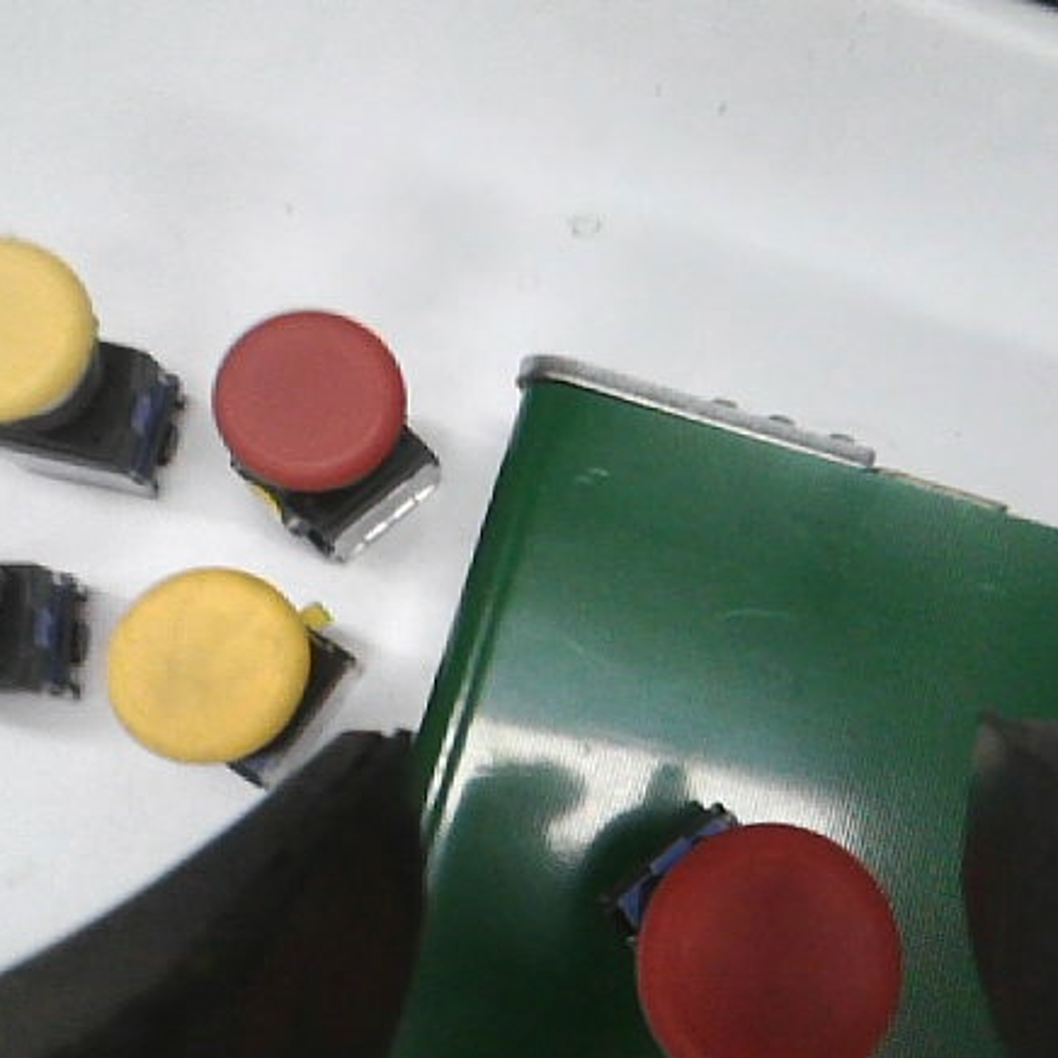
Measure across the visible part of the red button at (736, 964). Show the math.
True size ≈ 3.7 cm
Edges: (639, 964), (899, 964)
Apparent size = 899 − 639 = 260 px
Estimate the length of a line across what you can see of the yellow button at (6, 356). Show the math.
True size ≈ 3.7 cm
Edges: (6, 239), (6, 421)
Apparent size = 421 − 239 = 182 px
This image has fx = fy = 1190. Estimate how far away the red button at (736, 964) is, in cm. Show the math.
Depth = focal length × true size ÷ apparent size = 1190 × 3.7 ÷ 260 = 16.9 cm
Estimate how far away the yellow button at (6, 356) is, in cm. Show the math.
Depth = focal length × true size ÷ apparent size = 1190 × 3.7 ÷ 182 = 24.2 cm
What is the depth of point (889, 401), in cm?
34.5
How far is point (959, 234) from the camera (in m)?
0.360
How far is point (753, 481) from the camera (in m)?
0.261
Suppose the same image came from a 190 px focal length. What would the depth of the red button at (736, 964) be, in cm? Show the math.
Depth = focal length × true size ÷ apparent size = 190 × 3.7 ÷ 260 = 2.7 cm
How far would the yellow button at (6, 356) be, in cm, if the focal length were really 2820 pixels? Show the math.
Depth = focal length × true size ÷ apparent size = 2820 × 3.7 ÷ 182 = 57.3 cm
